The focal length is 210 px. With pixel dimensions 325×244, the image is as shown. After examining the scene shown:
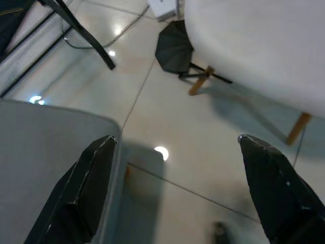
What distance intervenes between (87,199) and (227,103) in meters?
0.80

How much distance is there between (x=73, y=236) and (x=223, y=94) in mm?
811

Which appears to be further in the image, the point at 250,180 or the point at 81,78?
the point at 81,78

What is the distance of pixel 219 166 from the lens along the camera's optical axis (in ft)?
2.46

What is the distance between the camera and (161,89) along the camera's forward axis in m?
0.85

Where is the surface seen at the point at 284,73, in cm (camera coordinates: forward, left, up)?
(35.3, -20.2, 7.9)

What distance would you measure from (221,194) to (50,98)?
0.80 metres

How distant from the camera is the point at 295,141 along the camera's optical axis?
2.345ft

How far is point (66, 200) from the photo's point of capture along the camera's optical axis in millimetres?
66

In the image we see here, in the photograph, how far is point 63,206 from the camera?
6.5cm

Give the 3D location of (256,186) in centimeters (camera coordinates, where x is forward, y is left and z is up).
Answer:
(9.2, -4.1, -2.9)

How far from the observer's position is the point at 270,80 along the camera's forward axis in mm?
360

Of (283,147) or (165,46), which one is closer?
(283,147)

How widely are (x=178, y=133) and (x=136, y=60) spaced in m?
0.36

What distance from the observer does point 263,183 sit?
0.09m

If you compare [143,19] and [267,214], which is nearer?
[267,214]

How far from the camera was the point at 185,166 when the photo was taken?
771mm
